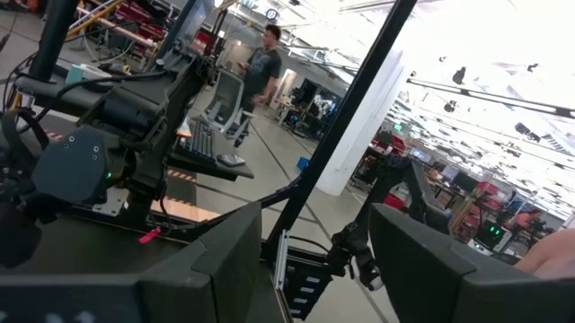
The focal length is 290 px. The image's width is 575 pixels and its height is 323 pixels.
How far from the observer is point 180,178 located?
2.67m

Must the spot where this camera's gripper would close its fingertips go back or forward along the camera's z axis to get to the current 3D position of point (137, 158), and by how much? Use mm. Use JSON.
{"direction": "forward", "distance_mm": 264}

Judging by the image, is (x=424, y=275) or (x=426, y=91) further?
(x=426, y=91)

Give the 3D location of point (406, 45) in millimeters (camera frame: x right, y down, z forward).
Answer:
(1580, -1618, 3925)

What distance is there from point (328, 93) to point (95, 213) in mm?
5254

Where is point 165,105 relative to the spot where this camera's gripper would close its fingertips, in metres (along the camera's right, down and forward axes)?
(-0.177, -0.098, 0.280)

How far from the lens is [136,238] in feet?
2.09

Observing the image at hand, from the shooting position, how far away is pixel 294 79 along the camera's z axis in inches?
219.70

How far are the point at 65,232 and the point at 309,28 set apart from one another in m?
5.53

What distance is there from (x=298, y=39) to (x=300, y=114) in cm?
137.9

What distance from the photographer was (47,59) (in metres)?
0.77

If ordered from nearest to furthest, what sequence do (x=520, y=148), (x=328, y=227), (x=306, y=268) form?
(x=306, y=268), (x=328, y=227), (x=520, y=148)

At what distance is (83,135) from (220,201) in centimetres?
251.0

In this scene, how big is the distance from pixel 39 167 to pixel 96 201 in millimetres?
60

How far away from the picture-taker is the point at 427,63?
15.972ft

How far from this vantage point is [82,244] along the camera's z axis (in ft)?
1.82

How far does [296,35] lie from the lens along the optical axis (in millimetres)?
5420

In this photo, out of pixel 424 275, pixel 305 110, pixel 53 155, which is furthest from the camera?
pixel 305 110

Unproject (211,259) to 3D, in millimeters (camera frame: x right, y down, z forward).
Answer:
(-17, 21, 64)

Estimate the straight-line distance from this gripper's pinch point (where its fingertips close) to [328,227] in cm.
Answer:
342.2

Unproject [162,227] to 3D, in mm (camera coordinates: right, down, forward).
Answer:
(-306, 151, 694)

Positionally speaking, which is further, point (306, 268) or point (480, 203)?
point (480, 203)

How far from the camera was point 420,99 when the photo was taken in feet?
16.66

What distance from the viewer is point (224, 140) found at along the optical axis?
4.679 feet

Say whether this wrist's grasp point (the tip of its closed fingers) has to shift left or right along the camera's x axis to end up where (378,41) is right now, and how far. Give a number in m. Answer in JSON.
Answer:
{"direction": "right", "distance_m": 0.191}

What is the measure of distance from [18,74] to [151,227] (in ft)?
1.86

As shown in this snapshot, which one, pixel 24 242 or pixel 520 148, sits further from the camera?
pixel 520 148
